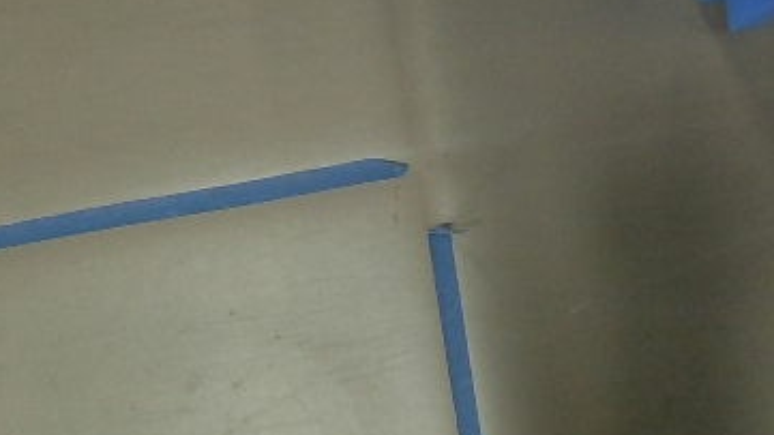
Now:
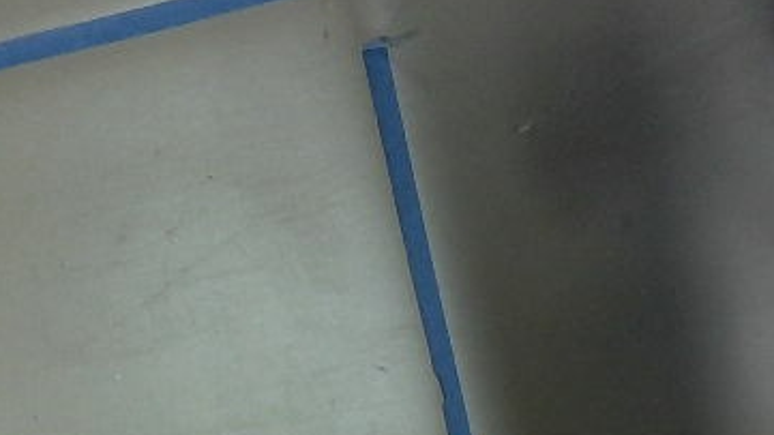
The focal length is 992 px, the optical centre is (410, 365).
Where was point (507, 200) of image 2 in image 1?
[555, 376]
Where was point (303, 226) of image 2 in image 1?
[362, 387]
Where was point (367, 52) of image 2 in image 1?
[432, 235]
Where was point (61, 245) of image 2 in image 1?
[135, 390]
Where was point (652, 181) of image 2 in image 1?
[694, 367]
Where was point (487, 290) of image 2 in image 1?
out of view
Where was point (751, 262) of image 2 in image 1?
out of view
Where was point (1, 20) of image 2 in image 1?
[101, 186]
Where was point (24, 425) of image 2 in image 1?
out of view
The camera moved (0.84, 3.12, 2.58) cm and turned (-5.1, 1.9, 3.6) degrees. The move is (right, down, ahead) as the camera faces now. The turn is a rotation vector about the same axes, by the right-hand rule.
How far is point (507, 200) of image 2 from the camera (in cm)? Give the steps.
Same point in image 1: (555, 376)
Lens distortion: small
Corrected for the turn = (555, 376) rotated by (5.1, -1.9, -3.6) degrees = (520, 280)
Parallax in y = 280 − 200 = 80 px
Pixels from centre = 280 − 365 = -85 px
Depth = (focal length × move down − pixels from centre × move ahead) / parallax = (992 × 3.12 − (-85) × 2.58) / 80 = (3095.04 − (-219.3)) / 80 = 3314.34 / 80 = 41.4 cm
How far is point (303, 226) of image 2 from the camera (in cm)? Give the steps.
Same point in image 1: (362, 387)
Lens distortion: small
Corrected for the turn = (362, 387) rotated by (5.1, -1.9, -3.6) degrees = (328, 303)
Parallax in y = 303 − 226 = 77 px
Pixels from centre = 303 − 365 = -62 px
Depth = (focal length × move down − pixels from centre × move ahead) / parallax = (992 × 3.12 − (-62) × 2.58) / 77 = (3095.04 − (-159.96)) / 77 = 3255 / 77 = 42.3 cm
